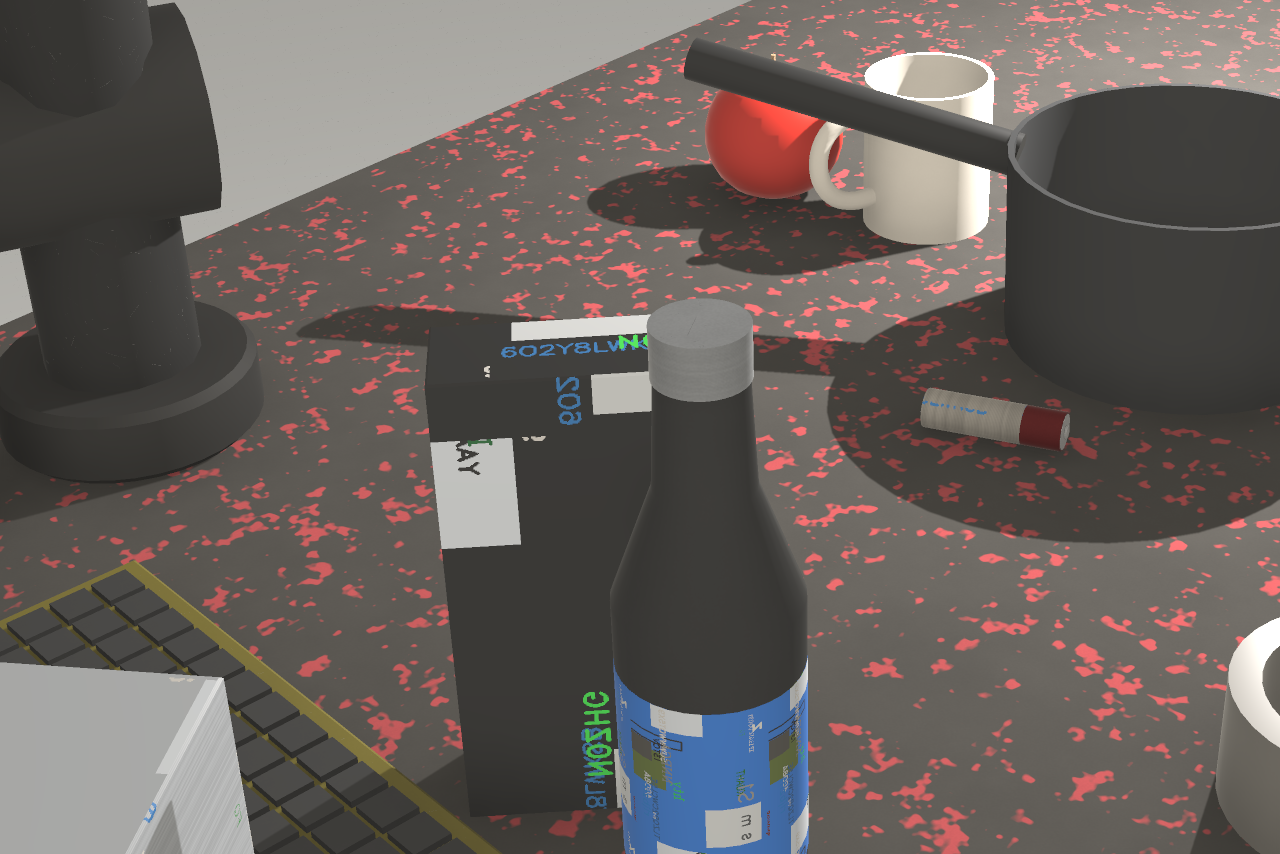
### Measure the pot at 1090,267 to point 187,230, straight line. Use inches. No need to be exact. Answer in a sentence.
It comes to 101 in.

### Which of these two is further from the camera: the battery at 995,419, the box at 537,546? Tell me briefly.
Farther: the battery

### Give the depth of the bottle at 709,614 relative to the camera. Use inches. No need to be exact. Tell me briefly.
Around 25 in.

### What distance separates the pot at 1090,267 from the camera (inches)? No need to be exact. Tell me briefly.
Roughly 39 in from the viewpoint.

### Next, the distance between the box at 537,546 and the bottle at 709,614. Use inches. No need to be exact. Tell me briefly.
4 in or so.

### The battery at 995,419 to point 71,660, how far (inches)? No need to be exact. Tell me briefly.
Somewhere around 16 in.

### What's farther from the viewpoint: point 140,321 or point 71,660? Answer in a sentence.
My answer is point 140,321.

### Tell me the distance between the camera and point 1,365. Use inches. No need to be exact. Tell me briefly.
Depth: 40 in.

